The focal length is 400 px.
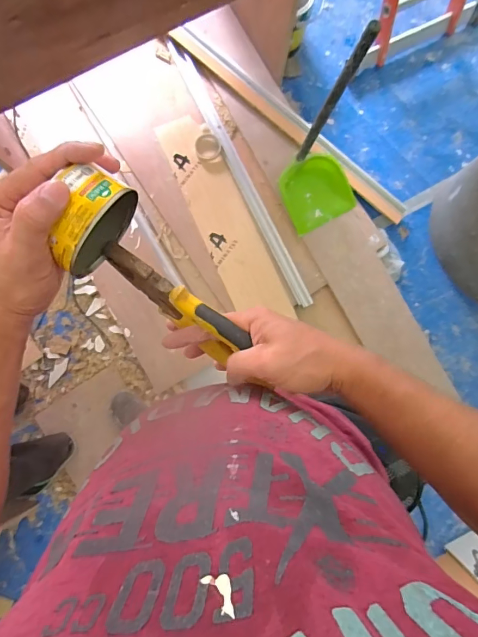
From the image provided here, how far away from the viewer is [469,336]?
1.34 m

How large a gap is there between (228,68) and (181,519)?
144.3 cm

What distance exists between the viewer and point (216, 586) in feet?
0.64

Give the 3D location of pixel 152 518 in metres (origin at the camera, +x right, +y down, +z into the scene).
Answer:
(-0.051, 0.119, 0.237)

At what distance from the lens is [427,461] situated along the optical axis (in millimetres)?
320

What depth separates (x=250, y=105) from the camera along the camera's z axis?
1.32 metres

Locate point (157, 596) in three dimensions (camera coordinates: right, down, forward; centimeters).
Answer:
(-3.9, 13.5, 19.2)

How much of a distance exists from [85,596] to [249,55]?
151.7cm

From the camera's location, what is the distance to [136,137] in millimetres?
1280

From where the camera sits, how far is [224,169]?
1.31m

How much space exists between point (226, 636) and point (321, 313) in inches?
45.22

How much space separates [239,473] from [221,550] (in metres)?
0.05

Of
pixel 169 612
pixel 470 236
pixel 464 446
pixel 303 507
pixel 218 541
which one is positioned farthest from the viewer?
pixel 470 236

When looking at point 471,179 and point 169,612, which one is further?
point 471,179

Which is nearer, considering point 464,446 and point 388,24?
point 464,446

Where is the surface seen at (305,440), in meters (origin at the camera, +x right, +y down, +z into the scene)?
(0.051, 0.093, 0.304)

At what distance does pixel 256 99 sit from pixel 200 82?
19.5 centimetres

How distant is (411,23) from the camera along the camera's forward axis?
55.45 inches

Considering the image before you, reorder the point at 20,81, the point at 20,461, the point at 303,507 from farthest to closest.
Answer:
the point at 20,461
the point at 20,81
the point at 303,507

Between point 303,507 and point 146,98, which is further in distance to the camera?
point 146,98

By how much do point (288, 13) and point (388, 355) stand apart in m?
1.07

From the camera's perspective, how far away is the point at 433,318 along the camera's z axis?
137.1 cm

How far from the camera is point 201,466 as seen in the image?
0.861ft
